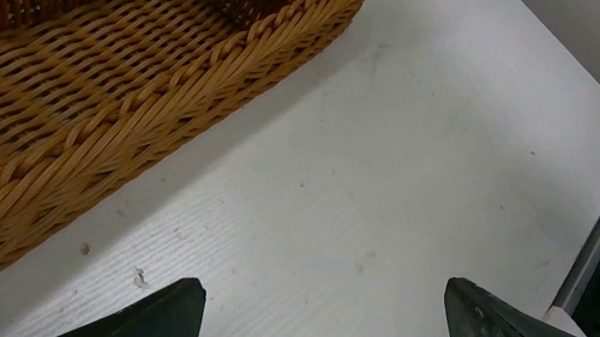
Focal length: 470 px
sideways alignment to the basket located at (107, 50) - Left: 12cm
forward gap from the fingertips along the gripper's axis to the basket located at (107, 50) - 16cm
